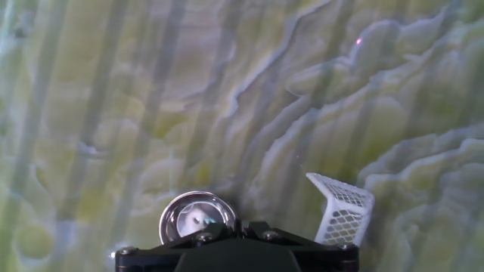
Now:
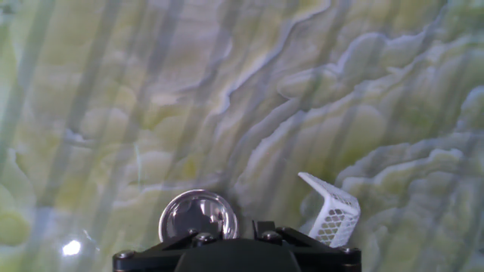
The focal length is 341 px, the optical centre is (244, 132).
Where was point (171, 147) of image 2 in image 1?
[182, 154]
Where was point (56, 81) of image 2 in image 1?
[68, 96]
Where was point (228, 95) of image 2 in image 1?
[236, 97]
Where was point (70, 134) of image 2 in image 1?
[84, 147]
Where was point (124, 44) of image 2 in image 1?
[129, 55]
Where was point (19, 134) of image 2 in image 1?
[37, 150]
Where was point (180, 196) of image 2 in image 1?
moved
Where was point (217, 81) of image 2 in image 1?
[223, 85]
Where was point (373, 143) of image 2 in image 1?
[396, 137]
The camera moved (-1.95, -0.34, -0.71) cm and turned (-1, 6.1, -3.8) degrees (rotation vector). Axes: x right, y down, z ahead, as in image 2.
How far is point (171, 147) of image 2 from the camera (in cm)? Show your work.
In image 1: (182, 154)
Lens distortion: small
Without the rotation = (182, 154) rotated by (1, -6.1, 3.8) degrees = (143, 143)
Shift in x = 143 - 171 = -28 px
Pixels from centre = 143 - 244 = -101 px
Depth = (focal length * move right - pixels from centre * move ahead) / shift = (341 * (-1.95) - (-101) * (-0.71)) / (-28) = (-664.95 - 71.71) / (-28) = -736.66 / (-28) = 26.3 cm
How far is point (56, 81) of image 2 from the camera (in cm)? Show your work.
In image 1: (68, 96)
Lens distortion: small
Without the rotation = (68, 96) rotated by (1, -6.1, 3.8) degrees = (22, 74)
Shift in x = 22 - 56 = -34 px
Pixels from centre = 22 - 244 = -222 px
Depth = (focal length * move right - pixels from centre * move ahead) / shift = (341 * (-1.95) - (-222) * (-0.71)) / (-34) = (-664.95 - 157.62) / (-34) = -822.57 / (-34) = 24.2 cm
